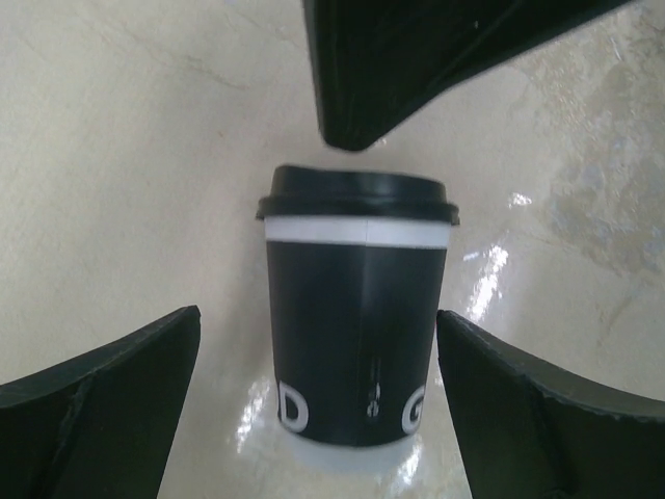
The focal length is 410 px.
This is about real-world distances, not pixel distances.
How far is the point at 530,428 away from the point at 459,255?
16.1 cm

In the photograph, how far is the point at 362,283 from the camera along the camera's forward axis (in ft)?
0.488

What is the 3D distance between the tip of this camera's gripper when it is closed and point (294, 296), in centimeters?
1.6

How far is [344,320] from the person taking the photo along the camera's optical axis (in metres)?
0.152

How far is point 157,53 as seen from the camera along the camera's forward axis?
0.776ft

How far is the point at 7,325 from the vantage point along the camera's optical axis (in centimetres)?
21.9

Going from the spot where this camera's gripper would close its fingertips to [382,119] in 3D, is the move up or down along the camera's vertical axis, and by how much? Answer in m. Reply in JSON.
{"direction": "up", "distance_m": 0.054}

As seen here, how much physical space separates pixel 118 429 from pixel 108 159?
18.5cm

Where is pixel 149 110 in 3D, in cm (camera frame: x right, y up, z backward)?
(-11.0, 8.2, -23.3)

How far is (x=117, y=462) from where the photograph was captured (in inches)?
3.63

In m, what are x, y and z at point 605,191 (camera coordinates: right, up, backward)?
(0.159, 0.036, -0.239)

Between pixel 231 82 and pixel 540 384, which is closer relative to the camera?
pixel 540 384

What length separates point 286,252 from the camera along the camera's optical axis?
0.159m

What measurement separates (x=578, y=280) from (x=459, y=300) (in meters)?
0.072

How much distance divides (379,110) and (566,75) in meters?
0.220

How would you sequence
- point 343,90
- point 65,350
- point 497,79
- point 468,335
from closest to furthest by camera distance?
point 343,90, point 468,335, point 65,350, point 497,79

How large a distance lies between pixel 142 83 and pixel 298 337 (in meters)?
0.181

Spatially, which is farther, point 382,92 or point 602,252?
point 602,252

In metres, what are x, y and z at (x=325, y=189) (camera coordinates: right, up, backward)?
(-0.005, 0.023, -0.150)

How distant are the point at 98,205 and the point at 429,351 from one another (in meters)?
0.196

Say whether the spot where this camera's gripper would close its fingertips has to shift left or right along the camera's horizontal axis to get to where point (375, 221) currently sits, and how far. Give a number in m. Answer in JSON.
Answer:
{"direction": "right", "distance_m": 0.021}

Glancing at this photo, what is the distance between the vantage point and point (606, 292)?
23.3cm

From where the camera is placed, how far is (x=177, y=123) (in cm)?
23.3

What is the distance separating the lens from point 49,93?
0.761ft

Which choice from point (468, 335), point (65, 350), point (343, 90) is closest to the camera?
point (343, 90)

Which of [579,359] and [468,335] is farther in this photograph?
[579,359]

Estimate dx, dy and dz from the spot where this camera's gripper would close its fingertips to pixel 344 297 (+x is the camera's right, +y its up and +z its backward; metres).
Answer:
(0.010, 0.008, -0.002)
